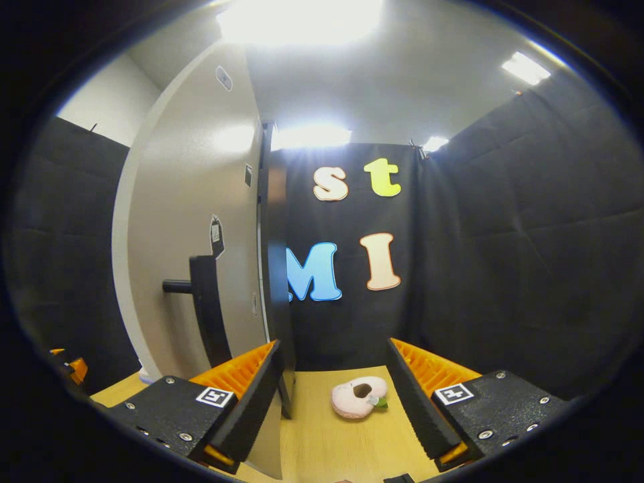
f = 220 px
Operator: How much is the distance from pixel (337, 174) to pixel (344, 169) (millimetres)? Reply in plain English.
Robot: The segment joining pixel (337, 174) and pixel (344, 169) has a length of 55 millimetres.
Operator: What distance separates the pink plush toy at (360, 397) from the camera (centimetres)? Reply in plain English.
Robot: In camera coordinates, the pink plush toy at (360, 397) has a depth of 43.4 centimetres.
